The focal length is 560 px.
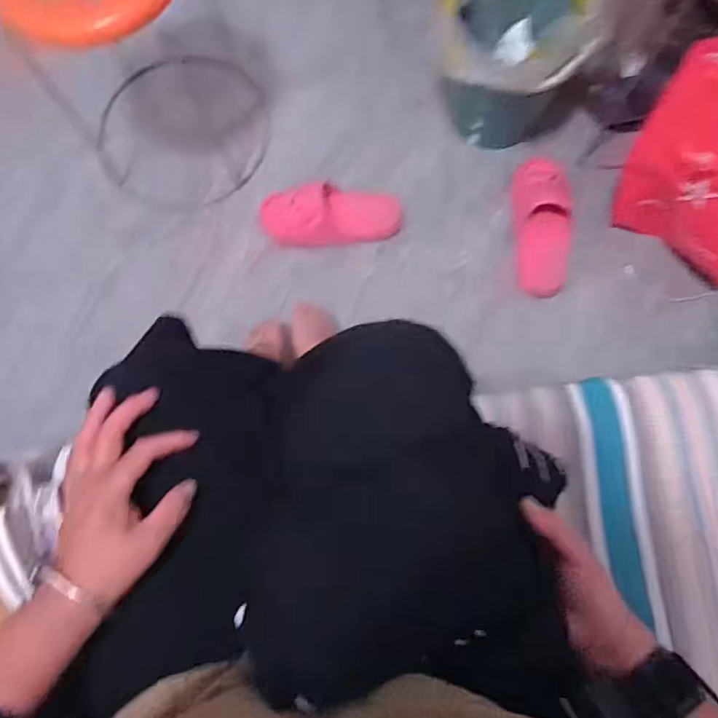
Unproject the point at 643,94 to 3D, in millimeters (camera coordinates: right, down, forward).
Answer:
(507, -472, 990)

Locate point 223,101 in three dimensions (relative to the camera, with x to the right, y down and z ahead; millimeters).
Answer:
(-270, -512, 1104)

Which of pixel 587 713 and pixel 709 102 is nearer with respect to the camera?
pixel 587 713

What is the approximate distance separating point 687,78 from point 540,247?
335mm

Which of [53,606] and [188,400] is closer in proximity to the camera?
[53,606]

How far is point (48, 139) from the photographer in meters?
1.123

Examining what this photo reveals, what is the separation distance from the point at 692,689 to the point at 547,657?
0.096 meters

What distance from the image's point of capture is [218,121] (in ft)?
3.640

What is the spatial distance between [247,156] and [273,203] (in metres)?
0.153

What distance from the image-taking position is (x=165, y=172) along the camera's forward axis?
1.127m

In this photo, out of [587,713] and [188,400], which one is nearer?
[587,713]

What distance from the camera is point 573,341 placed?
1.021 metres

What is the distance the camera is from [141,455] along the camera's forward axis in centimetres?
40.8

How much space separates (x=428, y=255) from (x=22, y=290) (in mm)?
826

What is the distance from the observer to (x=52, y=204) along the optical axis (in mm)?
1142

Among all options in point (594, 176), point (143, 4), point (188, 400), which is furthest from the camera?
point (594, 176)

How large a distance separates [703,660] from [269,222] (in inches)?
35.64

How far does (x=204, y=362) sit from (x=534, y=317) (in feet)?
2.363

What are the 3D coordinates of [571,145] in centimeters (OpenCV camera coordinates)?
(44.2, -44.3, 115.2)

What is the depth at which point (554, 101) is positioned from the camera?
1.135m

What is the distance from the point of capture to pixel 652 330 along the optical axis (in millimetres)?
1020

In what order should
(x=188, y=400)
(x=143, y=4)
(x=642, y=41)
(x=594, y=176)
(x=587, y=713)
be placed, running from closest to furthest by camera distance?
1. (x=587, y=713)
2. (x=188, y=400)
3. (x=143, y=4)
4. (x=642, y=41)
5. (x=594, y=176)

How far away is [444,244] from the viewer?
3.545 feet
